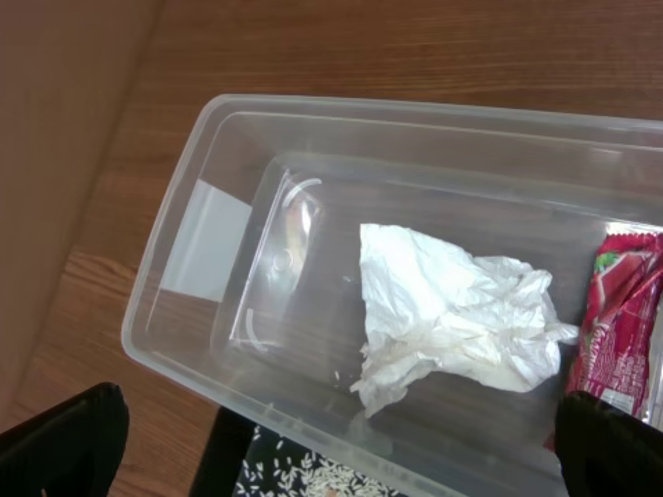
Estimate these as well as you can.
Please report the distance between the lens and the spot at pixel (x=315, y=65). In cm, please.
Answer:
42.3 cm.
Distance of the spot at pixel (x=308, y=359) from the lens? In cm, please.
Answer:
34.4 cm.
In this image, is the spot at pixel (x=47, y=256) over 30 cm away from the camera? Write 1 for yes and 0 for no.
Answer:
1
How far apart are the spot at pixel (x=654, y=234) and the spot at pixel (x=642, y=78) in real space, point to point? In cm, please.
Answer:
11.9 cm.
